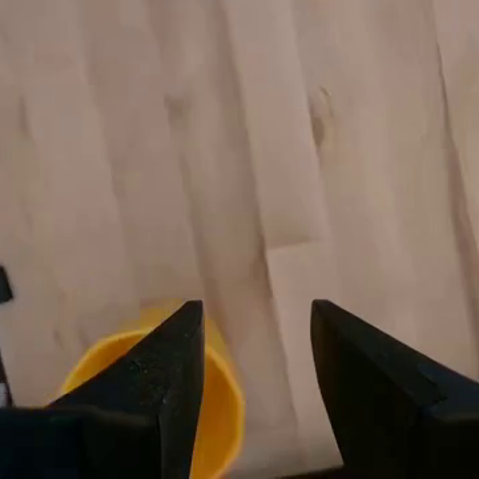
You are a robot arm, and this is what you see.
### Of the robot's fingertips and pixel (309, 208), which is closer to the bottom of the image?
the robot's fingertips

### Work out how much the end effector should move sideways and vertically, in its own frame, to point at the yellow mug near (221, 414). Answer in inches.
0.4 in left, 3.8 in down

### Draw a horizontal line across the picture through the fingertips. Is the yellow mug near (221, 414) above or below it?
below

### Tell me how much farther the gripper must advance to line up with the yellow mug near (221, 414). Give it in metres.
0.071 m

